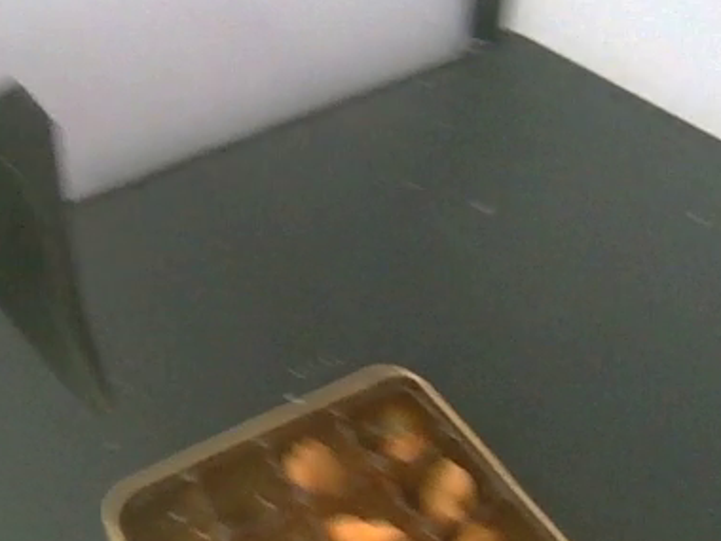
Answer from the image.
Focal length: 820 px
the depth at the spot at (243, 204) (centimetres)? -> Around 66.0 cm.
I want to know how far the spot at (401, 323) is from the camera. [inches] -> Maybe 22.0 in.
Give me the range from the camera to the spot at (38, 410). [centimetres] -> Depth: 49.9 cm.
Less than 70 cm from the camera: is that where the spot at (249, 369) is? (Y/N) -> Y
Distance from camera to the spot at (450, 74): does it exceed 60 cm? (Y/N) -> Y
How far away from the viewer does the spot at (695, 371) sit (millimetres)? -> Estimated at 532 mm.
